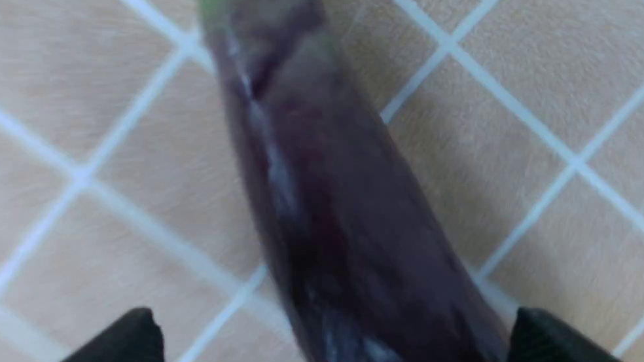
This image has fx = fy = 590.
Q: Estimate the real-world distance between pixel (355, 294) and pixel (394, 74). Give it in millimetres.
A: 66 mm
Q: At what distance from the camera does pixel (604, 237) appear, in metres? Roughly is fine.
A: 0.17 m
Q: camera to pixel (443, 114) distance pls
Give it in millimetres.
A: 157 mm
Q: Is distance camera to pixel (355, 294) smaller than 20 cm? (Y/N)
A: Y
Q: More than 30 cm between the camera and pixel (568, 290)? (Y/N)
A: N
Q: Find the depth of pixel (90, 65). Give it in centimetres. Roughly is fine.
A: 14 cm
